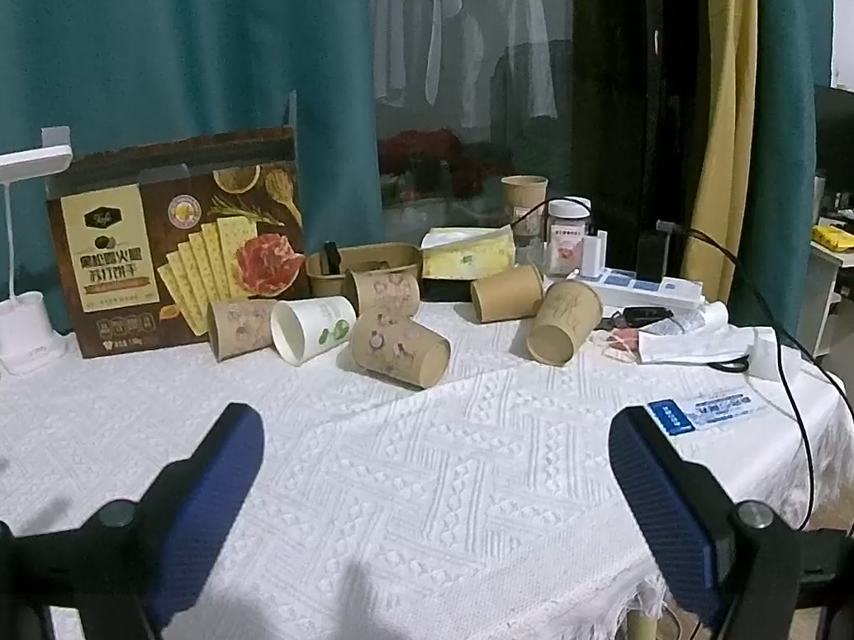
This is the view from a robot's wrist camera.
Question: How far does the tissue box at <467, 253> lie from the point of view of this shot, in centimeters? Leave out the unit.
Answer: 68.2

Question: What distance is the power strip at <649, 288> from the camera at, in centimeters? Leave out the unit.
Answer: 65.4

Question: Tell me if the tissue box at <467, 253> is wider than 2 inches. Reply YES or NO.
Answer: YES

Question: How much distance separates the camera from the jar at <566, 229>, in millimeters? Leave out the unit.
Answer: 750

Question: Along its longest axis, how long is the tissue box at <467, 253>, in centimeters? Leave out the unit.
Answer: 12.6

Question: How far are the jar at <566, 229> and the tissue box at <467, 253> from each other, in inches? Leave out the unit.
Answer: 6.9

